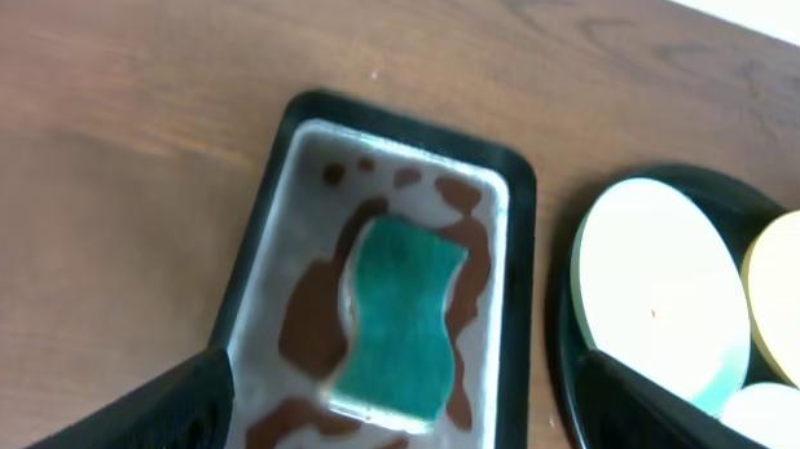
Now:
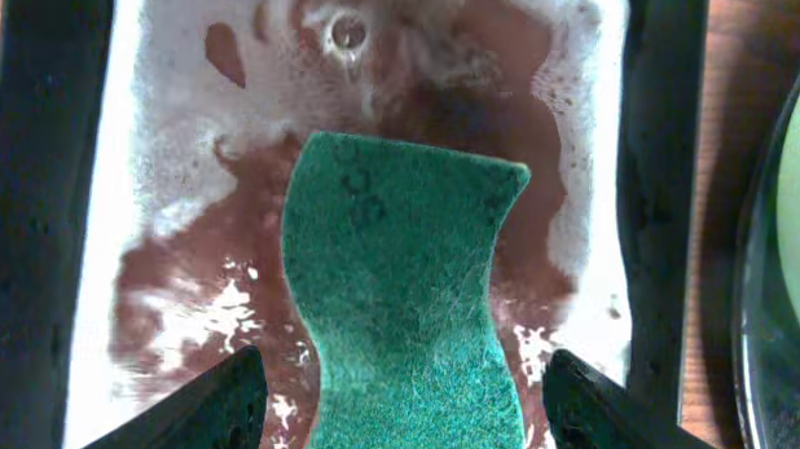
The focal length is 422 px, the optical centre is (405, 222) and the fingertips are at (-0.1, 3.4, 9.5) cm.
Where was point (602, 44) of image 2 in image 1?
[495, 210]
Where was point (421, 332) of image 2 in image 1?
[414, 313]
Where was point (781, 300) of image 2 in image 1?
[576, 329]
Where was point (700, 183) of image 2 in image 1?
[540, 279]
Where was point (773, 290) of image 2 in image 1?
[572, 324]
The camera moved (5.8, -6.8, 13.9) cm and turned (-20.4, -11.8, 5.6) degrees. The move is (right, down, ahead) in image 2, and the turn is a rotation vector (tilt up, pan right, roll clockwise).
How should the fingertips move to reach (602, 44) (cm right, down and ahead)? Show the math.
In image 1: (495, 210)
Lens distortion: small, but there's too little parallax to triangulate reliably
Estimated depth ≈ 15.1 cm
Right of the camera = (x - centre x) * depth / focal length = (602 - 405) * 15.1 / 422 = 7.0 cm
Down from the camera = (y - centre y) * depth / focal length = (44 - 222) * 15.1 / 422 = -6.4 cm
Offset = (right, down, depth) - fingertips = (7.0, -6.4, 15.1) - (-0.1, 3.4, 9.5) = (7.1, -9.8, 5.6) cm
Between the fingers? no
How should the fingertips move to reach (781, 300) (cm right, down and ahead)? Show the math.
In image 1: (576, 329)
Lens distortion: small
Corrected for the turn = (576, 329) rotated by (20.4, 11.8, -5.6) degrees = (687, 156)
Shift in y = 156 - 300 = -144 px
Pixels from centre = 156 - 222 = -66 px
Depth = (focal length * move down - pixels from centre * move ahead) / shift = (422 * (-6.8) - (-66) * 13.9) / (-144) = (-2869.6 - (-917.4)) / (-144) = -1952.2 / (-144) = 13.6 cm
Right of the camera ≈ 12.3 cm
Down from the camera ≈ 2.6 cm
Offset = (right, down, depth) - fingertips = (12.3, 2.6, 13.6) - (-0.1, 3.4, 9.5) = (12.4, -0.8, 4.1) cm
Between the fingers? no
